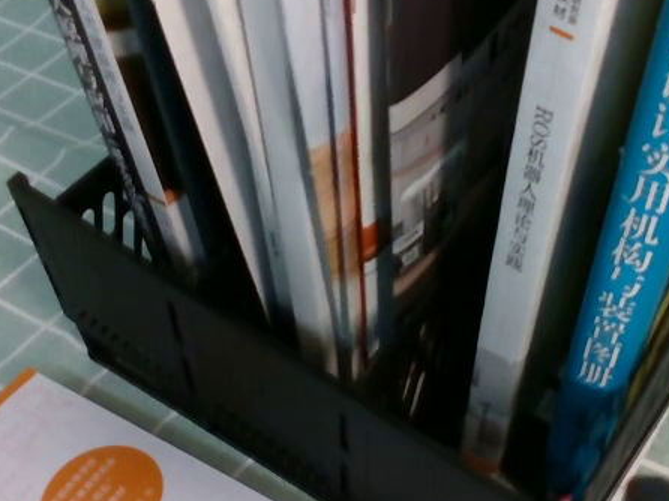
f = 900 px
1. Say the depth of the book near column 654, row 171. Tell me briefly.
Approximately 22 cm.
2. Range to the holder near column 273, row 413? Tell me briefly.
It's roughly 33 cm from the lens.
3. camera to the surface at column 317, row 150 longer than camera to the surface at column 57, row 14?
no
